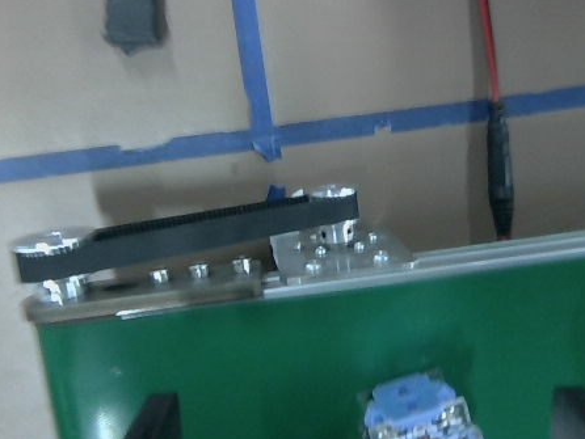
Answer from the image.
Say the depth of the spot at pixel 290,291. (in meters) 0.211 meters or so.
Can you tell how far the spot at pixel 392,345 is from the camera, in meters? Somewhere near 0.217 meters.
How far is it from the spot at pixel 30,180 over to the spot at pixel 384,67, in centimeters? Just about 16.3 centimeters.
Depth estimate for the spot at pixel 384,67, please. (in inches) 10.5 inches, roughly.
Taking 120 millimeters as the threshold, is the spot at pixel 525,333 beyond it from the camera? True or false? true
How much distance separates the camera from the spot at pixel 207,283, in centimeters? It's about 21.3 centimeters away.
